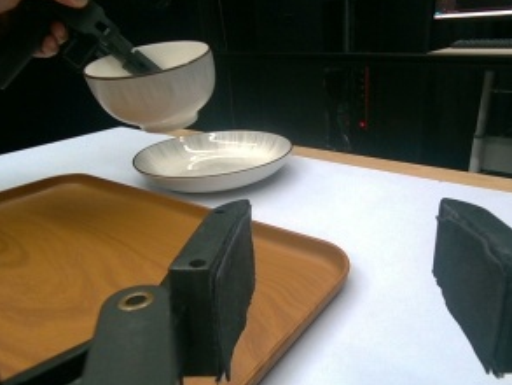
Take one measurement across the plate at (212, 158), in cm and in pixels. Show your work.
Actual span: about 17.3 cm
Edges: (133, 161), (285, 161)
Apparent span = 285 - 133 = 152 px
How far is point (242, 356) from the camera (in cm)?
19.8
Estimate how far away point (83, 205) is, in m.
0.380
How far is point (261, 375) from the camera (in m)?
0.180
